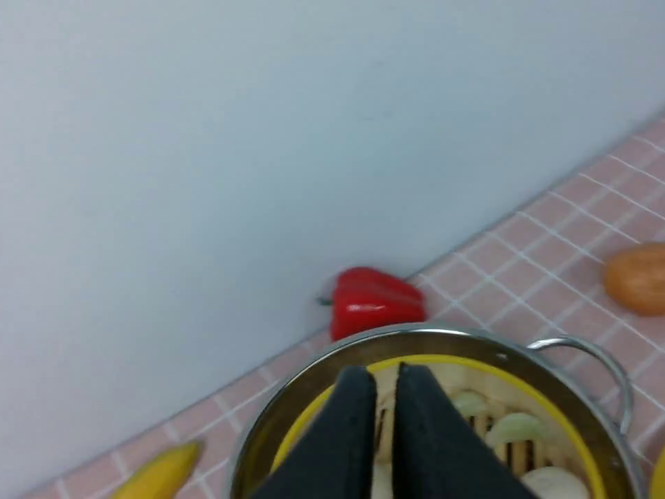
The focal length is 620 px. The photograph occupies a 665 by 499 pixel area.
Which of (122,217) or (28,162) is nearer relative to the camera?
(28,162)

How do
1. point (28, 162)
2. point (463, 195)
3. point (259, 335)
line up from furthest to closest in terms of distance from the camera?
point (463, 195) → point (259, 335) → point (28, 162)

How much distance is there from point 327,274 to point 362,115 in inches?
5.67

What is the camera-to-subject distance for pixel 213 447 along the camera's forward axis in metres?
0.494

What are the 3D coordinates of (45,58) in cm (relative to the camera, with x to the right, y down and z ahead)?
(-13.6, -9.1, 30.9)

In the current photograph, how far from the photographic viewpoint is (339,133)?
449 mm

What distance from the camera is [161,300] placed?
44.1cm

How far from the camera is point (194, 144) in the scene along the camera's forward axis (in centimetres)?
38.4

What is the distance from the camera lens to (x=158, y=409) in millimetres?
501

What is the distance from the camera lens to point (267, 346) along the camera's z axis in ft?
1.758

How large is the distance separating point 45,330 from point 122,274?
0.056 metres

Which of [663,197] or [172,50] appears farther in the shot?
[663,197]

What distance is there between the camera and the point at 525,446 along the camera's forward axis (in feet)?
1.394

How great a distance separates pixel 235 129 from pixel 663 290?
14.46 inches

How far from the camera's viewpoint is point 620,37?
0.597 m

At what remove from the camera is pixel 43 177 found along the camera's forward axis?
34.2 cm

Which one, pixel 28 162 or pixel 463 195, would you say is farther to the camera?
pixel 463 195

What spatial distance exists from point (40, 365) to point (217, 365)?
13.7 cm

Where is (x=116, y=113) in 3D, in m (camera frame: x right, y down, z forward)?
(-0.115, -0.073, 0.345)

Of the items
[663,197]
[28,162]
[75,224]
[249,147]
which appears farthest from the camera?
[663,197]

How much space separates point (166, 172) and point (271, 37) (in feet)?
0.333

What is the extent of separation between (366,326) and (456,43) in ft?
0.753

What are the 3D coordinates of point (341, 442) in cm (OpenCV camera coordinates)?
(0.1, 2.7, 8.6)
